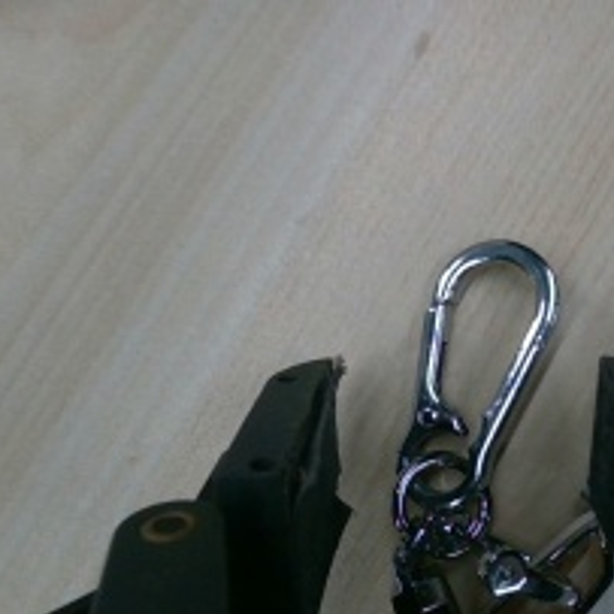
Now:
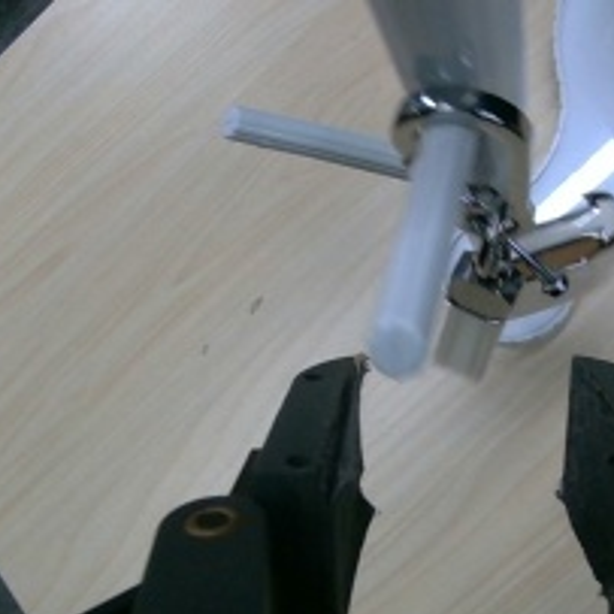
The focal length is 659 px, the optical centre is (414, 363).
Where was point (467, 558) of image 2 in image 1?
out of view
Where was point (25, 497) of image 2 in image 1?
out of view
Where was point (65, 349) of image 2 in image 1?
out of view
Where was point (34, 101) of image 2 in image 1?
out of view
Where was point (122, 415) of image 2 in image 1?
out of view
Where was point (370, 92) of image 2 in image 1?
out of view
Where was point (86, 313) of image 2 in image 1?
out of view
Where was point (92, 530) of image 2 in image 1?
out of view
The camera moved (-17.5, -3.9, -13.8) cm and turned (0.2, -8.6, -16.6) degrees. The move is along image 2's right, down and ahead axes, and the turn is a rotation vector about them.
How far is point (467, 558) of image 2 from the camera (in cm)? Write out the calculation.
Match in image 1: out of view, so can't triangulate
Estimated depth ≈ 28.3 cm
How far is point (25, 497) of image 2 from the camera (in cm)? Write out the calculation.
Match in image 1: out of view, so can't triangulate
Estimated depth ≈ 32.7 cm
